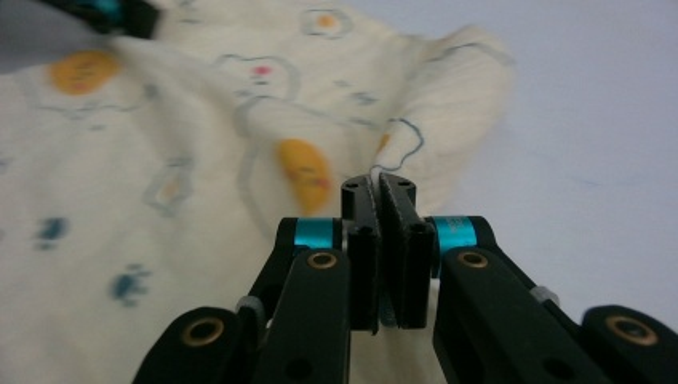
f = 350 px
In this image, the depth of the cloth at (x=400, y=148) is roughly 15 cm.
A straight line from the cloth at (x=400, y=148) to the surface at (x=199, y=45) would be 15 cm long.
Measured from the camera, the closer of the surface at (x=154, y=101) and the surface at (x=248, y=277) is the surface at (x=248, y=277).
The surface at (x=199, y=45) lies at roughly 21 cm from the camera.
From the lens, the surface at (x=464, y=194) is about 17 cm away.
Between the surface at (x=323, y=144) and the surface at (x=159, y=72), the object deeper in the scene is the surface at (x=159, y=72).
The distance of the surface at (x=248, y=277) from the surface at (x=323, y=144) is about 7 cm.
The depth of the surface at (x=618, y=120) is 19 cm.
